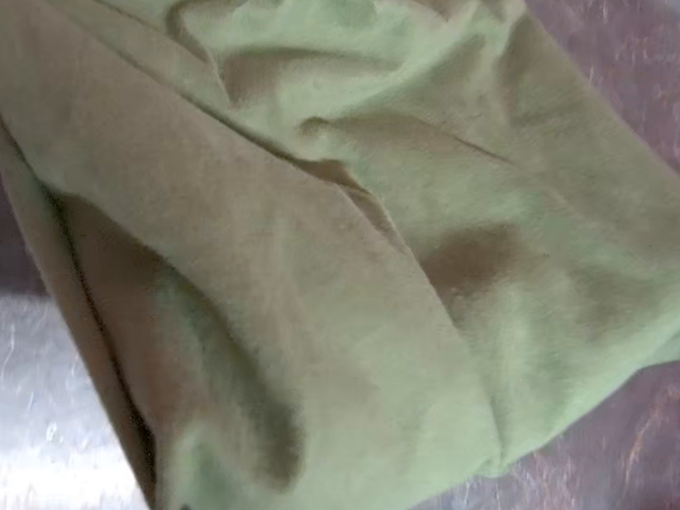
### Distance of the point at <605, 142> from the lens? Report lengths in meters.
Approximately 0.261 m.

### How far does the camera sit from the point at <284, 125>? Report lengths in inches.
Somewhere near 8.0 in.

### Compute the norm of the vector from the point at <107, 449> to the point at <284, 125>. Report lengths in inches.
Roughly 4.9 in.

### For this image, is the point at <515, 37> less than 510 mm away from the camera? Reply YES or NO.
YES

